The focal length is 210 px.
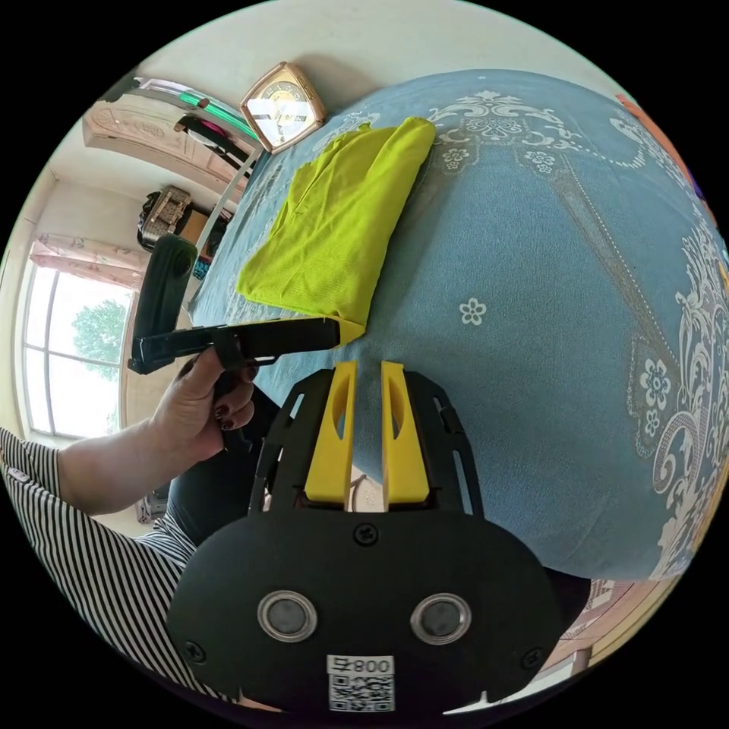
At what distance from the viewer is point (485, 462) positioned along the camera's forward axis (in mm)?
137

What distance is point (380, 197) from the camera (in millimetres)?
188

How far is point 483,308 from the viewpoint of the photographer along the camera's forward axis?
6.18 inches

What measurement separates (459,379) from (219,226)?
256.2cm

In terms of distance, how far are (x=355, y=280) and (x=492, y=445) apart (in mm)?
195

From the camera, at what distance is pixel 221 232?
5.186 feet

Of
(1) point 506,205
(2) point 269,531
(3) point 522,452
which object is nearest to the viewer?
(2) point 269,531

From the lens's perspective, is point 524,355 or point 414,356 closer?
point 524,355

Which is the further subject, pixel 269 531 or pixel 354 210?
pixel 354 210

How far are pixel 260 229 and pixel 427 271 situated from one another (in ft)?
1.748

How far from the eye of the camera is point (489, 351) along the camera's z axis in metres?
0.150

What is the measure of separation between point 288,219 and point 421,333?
320mm

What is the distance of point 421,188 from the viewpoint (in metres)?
0.203

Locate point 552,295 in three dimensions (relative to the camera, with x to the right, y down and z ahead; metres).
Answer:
(0.148, -0.060, 0.125)

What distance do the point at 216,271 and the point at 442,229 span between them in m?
0.808

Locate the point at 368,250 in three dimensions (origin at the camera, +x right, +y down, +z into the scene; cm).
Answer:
(0.2, -12.3, 19.8)

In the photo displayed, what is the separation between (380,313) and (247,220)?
720 millimetres

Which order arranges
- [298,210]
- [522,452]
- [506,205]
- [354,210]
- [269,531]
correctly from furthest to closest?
1. [298,210]
2. [354,210]
3. [506,205]
4. [522,452]
5. [269,531]

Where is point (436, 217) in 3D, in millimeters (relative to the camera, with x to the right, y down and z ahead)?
(75, -167, 190)

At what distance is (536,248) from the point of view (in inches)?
5.23

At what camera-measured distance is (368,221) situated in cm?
19.3

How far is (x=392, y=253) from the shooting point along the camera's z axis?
0.704 ft
